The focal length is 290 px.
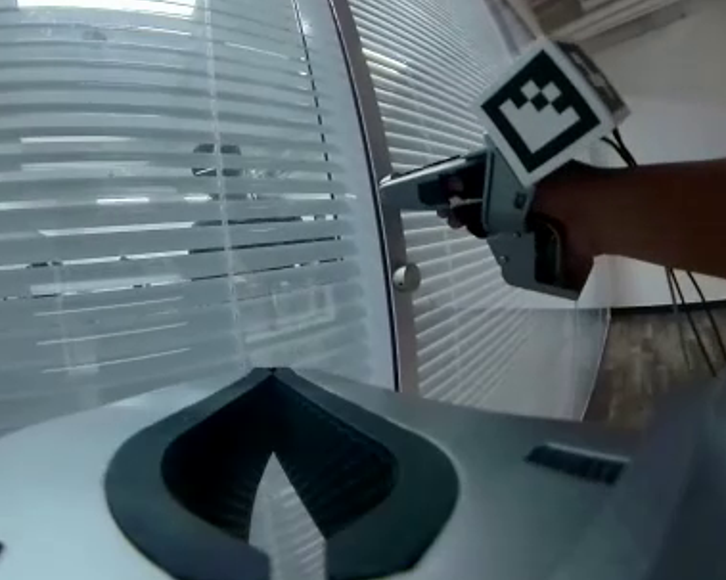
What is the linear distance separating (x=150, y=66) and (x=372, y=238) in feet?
0.91

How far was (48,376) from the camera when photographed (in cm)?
11.5

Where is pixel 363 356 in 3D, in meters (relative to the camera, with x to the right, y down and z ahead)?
(0.001, 0.067, 0.300)

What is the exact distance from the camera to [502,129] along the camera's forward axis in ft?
0.52

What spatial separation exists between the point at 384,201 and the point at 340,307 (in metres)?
0.11

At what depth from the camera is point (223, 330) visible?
8.09 inches

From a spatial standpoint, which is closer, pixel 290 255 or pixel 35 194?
pixel 35 194

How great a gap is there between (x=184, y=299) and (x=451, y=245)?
0.36 meters

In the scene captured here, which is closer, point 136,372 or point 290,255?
point 136,372

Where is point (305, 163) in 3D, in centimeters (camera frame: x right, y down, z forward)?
(-5.2, -12.4, 26.2)

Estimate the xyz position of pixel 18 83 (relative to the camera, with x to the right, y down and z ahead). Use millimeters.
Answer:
(-246, -149, 77)

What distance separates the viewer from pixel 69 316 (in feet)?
0.41

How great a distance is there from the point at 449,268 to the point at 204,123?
36.1 cm

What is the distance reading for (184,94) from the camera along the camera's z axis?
0.585ft

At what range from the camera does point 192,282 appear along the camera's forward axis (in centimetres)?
18.9

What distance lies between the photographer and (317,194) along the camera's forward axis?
0.27m

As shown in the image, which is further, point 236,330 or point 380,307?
point 380,307

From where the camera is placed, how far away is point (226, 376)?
20.7 cm

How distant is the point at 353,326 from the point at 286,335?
2.89 inches

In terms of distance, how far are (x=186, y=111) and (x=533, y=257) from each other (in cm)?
29.6

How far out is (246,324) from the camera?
21.9cm
